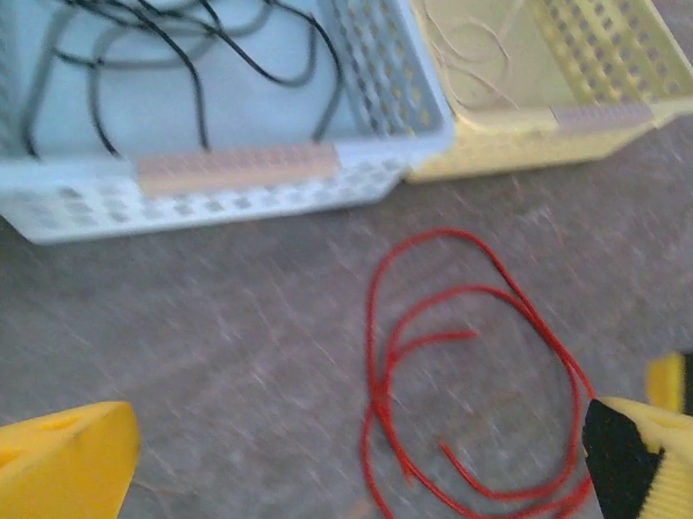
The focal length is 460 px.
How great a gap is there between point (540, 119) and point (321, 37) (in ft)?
0.55

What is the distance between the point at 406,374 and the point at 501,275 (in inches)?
3.86

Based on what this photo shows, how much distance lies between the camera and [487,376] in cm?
27.3

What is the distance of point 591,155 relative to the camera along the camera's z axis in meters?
0.35

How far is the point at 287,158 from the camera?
18.6 centimetres

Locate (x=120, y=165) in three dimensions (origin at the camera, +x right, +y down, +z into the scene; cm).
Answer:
(-8.2, -3.4, 16.5)

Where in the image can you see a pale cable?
(473, 44)

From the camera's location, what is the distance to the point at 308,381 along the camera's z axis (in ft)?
0.79

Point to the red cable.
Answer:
[473,369]

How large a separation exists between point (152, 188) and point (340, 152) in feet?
0.25

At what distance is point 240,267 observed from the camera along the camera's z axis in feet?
0.82

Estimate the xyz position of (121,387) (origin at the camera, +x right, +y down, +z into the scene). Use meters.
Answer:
(-0.105, 0.060, 0.214)

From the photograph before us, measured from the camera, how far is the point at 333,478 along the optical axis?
0.747 feet

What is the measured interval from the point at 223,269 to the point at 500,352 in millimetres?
173

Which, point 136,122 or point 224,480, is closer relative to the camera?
point 224,480

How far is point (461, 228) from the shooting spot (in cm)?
30.6

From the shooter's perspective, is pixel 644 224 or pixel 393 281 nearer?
pixel 393 281

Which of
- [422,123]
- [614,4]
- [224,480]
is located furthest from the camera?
[614,4]

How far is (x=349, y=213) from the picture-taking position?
284 mm
